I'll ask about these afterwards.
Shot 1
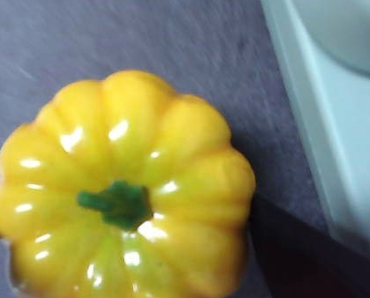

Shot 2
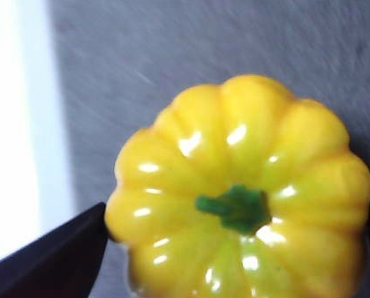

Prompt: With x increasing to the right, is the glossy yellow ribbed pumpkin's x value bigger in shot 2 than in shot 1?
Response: yes

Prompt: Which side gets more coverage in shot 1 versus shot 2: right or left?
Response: right

